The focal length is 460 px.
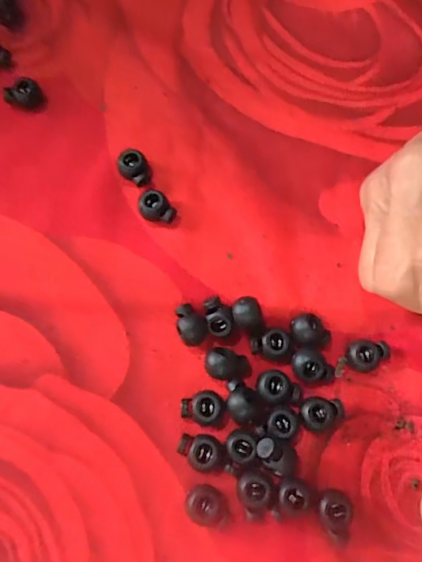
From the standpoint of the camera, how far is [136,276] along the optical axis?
0.741ft

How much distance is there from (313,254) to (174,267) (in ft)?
0.23

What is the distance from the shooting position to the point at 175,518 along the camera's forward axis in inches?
7.78

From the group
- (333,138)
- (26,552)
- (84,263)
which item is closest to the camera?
(26,552)

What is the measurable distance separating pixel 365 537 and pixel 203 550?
0.07 meters

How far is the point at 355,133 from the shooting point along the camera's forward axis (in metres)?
0.25

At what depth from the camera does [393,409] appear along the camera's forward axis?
21.6cm

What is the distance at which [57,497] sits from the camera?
19.8 cm

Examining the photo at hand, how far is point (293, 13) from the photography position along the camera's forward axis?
0.28 meters

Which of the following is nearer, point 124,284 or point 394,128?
point 124,284

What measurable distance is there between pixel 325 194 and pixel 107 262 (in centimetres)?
11.8

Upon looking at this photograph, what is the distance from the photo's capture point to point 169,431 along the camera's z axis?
211mm

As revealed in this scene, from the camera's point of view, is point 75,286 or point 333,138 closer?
point 75,286

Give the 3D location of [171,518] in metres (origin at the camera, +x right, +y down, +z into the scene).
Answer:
(-0.017, 0.102, 0.197)

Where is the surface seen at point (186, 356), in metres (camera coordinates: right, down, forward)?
(-0.012, 0.036, 0.221)

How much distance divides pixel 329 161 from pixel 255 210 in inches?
2.02

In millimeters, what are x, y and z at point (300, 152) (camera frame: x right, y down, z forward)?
(49, -70, 251)

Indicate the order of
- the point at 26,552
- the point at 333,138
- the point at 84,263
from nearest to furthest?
the point at 26,552 → the point at 84,263 → the point at 333,138

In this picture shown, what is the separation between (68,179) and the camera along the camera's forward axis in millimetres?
243

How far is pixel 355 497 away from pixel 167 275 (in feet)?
0.43

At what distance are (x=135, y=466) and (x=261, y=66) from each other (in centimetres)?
22.5

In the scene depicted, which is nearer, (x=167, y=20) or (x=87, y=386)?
(x=87, y=386)

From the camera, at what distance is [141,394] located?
0.21 meters
